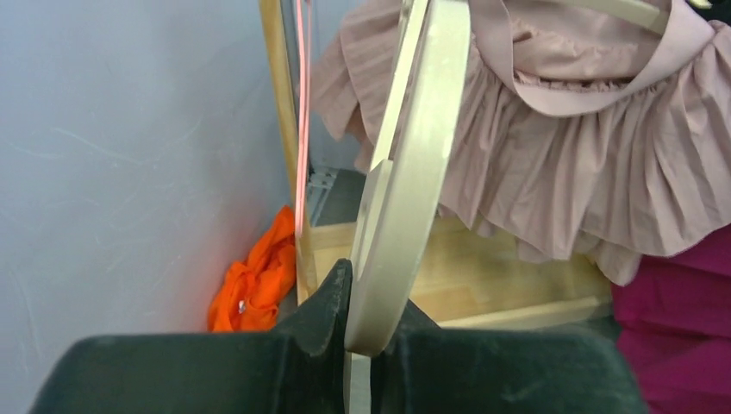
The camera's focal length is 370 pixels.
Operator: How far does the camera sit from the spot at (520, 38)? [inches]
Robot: 13.4 in.
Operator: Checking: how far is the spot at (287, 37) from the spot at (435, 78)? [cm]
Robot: 30.8 cm.
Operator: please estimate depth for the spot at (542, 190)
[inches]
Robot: 15.2 in.
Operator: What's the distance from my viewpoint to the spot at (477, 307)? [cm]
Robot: 58.2 cm.
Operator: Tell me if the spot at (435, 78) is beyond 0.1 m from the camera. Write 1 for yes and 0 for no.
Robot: 0
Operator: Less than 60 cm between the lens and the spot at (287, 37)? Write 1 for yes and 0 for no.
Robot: 1
